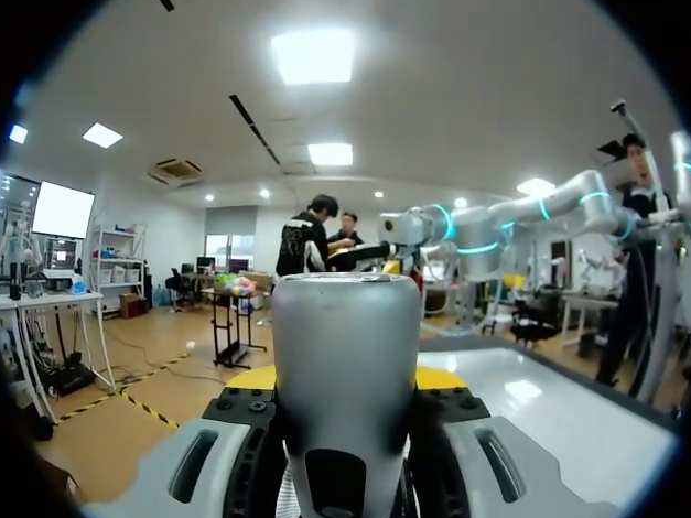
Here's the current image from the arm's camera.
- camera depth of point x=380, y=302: 0.07 m
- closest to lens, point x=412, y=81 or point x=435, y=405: point x=435, y=405
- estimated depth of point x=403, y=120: 2.25 m
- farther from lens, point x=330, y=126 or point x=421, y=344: point x=330, y=126
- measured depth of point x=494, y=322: 2.26 m
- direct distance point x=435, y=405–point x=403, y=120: 2.79 m
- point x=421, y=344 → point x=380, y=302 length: 0.68 m
